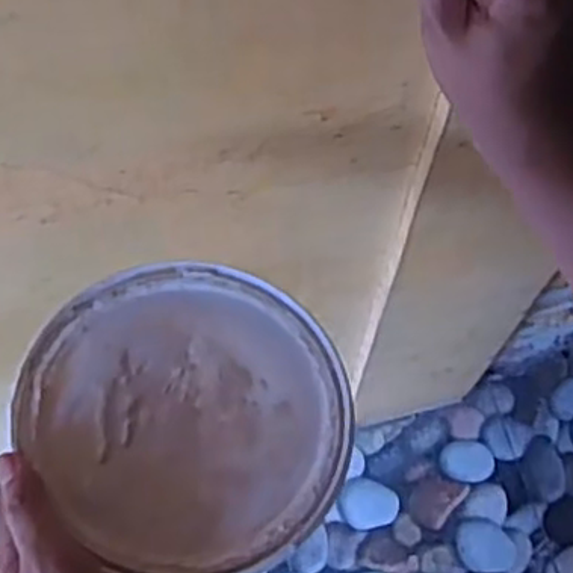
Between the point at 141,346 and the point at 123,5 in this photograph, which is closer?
the point at 123,5

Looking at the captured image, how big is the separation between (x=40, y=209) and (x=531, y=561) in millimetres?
1123

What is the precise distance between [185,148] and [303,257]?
253 mm

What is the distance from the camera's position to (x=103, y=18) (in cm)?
48.5

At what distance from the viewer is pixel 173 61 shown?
0.53 meters

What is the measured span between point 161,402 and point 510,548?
3.740ft

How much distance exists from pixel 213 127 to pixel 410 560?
106.2 centimetres

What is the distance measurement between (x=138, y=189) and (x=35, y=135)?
0.361ft

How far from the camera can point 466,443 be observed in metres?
1.57

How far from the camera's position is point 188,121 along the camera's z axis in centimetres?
60.3

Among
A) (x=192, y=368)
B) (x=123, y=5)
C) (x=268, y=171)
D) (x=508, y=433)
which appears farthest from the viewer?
(x=508, y=433)

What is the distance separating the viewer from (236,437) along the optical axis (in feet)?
1.71

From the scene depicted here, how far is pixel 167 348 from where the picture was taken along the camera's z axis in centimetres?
53.1

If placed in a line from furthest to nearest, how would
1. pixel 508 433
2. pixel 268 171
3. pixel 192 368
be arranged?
pixel 508 433, pixel 268 171, pixel 192 368

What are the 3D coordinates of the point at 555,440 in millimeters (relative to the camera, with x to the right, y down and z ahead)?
(440, 252, 1554)

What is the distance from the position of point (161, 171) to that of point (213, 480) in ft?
0.78

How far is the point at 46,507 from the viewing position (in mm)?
467

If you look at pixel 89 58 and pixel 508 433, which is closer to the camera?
pixel 89 58

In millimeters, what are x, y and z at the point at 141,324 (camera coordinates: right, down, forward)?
(-81, 21, 534)

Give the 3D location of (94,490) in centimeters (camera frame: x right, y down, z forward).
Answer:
(-9.8, 10.4, 48.9)

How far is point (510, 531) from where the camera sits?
152.4cm

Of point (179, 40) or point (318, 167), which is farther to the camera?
point (318, 167)

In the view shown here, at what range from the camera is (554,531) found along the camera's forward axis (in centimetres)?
152.2
